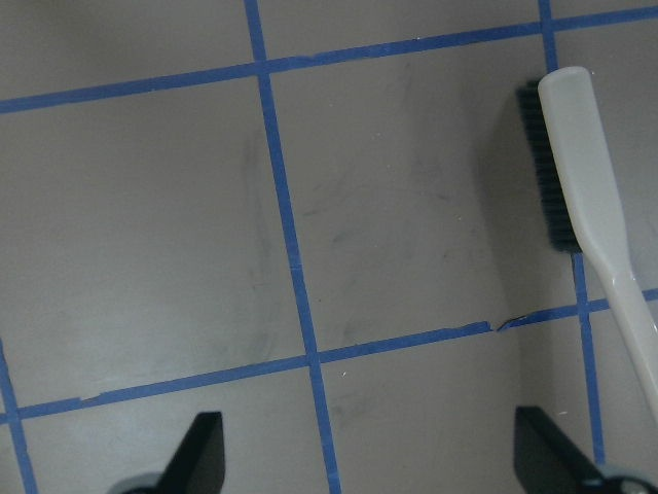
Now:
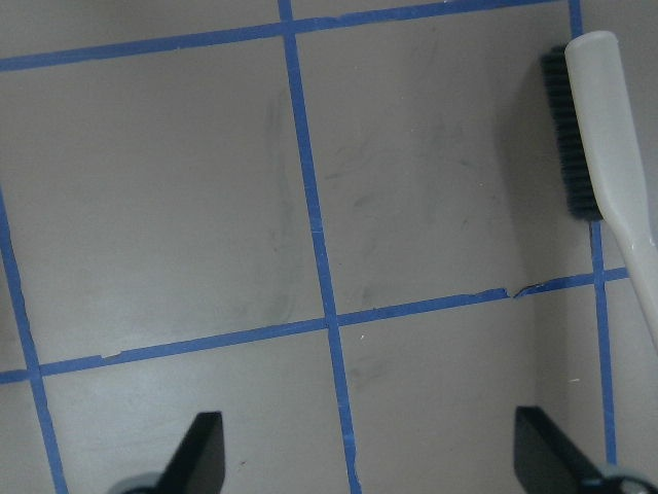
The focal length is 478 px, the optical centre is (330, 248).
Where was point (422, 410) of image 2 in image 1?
[406, 446]
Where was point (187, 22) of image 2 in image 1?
[162, 64]
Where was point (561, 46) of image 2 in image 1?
[536, 81]
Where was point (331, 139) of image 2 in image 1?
[308, 176]
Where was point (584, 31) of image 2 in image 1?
[558, 65]
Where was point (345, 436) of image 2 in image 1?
[330, 475]
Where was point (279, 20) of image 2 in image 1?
[252, 60]
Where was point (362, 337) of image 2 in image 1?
[344, 373]
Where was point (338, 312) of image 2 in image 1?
[319, 349]
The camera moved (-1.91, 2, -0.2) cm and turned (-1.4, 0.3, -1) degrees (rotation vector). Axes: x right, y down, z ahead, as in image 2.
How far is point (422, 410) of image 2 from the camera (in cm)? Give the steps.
Same point in image 1: (406, 446)
Lens distortion: small
With the camera's turn undone = (406, 446) rotated by (1.4, -0.3, 1) degrees = (399, 434)
Disparity in y = 434 - 410 = 24 px
Pixels from centre = 434 - 248 = 186 px
Depth = (focal length * move down - pixels from centre * move ahead) / disparity = (478 * 2 - 186 * (-0.2)) / 24 = (956 - (-37.2)) / 24 = 993.2 / 24 = 41.4 cm
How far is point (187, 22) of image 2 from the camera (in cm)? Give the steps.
Same point in image 1: (162, 64)
Lens distortion: small
With the camera's turn undone = (162, 64) rotated by (1.4, -0.3, 1) degrees = (161, 47)
Disparity in x = 161 - 187 = -26 px
Pixels from centre = 161 - 330 = -169 px
Depth = (focal length * move right - pixels from centre * move ahead) / disparity = (478 * (-1.91) - (-169) * (-0.2)) / (-26) = (-912.98 - 33.8) / (-26) = -946.78 / (-26) = 36.4 cm
